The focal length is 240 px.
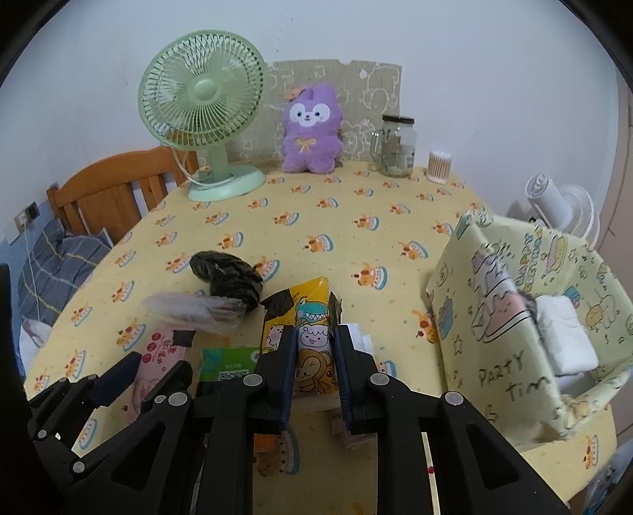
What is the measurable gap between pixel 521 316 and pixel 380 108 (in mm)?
593

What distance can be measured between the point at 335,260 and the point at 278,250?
0.228 feet

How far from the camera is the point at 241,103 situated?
12.60 inches

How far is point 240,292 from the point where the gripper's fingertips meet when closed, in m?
0.10

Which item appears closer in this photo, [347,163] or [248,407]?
[248,407]

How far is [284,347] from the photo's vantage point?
0.318 ft

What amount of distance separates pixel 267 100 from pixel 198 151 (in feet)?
0.81

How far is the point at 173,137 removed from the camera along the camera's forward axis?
30.0cm

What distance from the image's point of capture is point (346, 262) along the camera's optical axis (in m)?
0.27

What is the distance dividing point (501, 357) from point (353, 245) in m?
0.22

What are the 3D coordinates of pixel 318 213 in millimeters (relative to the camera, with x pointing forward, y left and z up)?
(357, -6, 86)

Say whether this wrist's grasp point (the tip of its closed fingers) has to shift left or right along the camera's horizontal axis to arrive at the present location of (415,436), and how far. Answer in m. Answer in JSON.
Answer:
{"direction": "right", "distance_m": 0.026}

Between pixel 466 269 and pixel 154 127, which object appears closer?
pixel 466 269

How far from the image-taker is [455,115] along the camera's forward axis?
0.46 m

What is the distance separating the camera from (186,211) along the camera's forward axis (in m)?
0.39

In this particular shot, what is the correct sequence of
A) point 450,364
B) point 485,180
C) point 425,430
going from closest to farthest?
point 425,430
point 450,364
point 485,180

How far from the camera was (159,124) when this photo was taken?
0.896 ft

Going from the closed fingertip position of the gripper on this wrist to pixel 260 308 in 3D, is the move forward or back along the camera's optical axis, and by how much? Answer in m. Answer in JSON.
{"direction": "forward", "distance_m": 0.091}

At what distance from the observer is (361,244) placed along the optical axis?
295mm

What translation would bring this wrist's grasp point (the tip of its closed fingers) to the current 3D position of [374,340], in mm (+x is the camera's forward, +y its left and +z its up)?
(62, -48, -20)

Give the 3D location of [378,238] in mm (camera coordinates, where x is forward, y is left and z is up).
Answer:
(304, -82, 42)

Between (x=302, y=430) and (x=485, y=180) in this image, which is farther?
(x=485, y=180)

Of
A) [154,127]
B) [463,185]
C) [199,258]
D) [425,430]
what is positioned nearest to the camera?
[425,430]

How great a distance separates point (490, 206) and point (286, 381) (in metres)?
0.82

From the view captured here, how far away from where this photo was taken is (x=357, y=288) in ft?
0.78

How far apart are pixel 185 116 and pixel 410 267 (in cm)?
38.4

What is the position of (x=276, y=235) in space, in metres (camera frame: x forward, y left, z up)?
(0.316, 0.050, 0.048)
